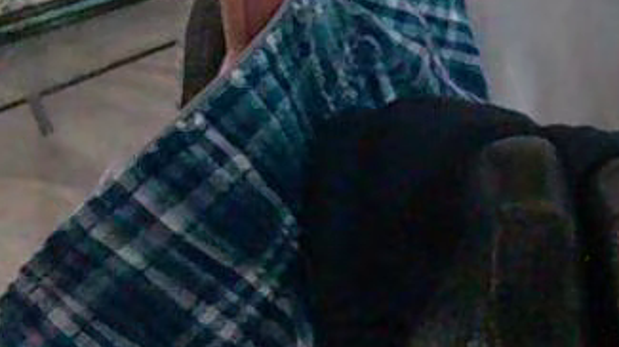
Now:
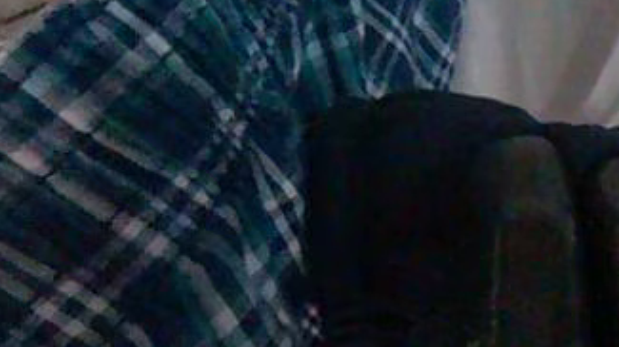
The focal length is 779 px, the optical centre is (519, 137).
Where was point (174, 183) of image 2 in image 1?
[245, 278]
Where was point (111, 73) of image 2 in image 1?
[203, 186]
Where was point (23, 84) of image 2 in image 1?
[135, 194]
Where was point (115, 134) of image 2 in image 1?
[202, 236]
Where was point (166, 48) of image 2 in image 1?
[247, 166]
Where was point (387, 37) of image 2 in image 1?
hidden
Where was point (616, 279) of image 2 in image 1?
on the gripper
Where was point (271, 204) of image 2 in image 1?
hidden
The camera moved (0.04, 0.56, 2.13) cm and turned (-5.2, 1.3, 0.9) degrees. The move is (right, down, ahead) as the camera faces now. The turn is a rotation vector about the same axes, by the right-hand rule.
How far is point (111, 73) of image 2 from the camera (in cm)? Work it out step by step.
Match in image 1: (203, 186)
Lens distortion: small
Without the rotation = (203, 186) rotated by (5.2, -1.3, -0.9) degrees = (183, 120)
Parallax in x = 183 - 111 = 72 px
Pixels from centre = 183 - 519 = -336 px
Depth = (focal length * move right - pixels from centre * move ahead) / parallax = (779 * 0.04 - (-336) * 2.13) / 72 = (31.16 - (-715.68)) / 72 = 746.84 / 72 = 10.4 cm
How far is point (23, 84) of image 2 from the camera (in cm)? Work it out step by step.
Match in image 1: (135, 194)
Lens distortion: small
Without the rotation = (135, 194) rotated by (5.2, -1.3, -0.9) degrees = (114, 130)
Parallax in x = 114 - 23 = 91 px
Pixels from centre = 114 - 519 = -405 px
Depth = (focal length * move right - pixels from centre * move ahead) / parallax = (779 * 0.04 - (-405) * 2.13) / 91 = (31.16 - (-862.65)) / 91 = 893.81 / 91 = 9.8 cm
